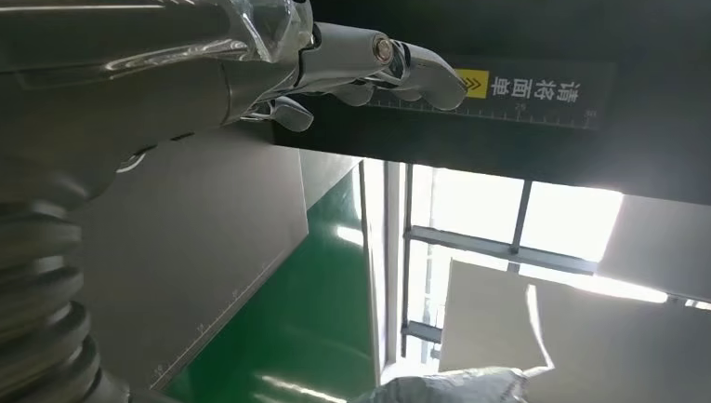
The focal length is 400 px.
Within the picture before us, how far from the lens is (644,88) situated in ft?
0.853

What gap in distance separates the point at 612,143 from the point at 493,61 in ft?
0.342

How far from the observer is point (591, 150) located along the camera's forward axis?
29.4 cm

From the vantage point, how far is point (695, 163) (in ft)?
0.882

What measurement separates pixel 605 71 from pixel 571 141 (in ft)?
0.177

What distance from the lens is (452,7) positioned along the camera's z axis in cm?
28.4

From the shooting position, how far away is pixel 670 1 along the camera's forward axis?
0.767ft

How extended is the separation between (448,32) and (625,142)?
0.150m

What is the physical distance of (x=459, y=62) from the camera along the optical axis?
0.301 metres

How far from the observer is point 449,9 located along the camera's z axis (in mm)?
285

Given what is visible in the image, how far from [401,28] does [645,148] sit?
0.197 m

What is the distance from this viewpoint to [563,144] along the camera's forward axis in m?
0.300

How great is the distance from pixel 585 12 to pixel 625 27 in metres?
0.026

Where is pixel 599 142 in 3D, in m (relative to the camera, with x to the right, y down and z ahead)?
(0.178, -0.043, 0.289)

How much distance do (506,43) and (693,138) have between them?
0.455 feet

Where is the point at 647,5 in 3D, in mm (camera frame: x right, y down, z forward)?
(179, -120, 239)

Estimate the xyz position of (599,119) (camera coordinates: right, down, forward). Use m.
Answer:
(0.174, -0.058, 0.281)

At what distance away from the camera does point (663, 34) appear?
243mm
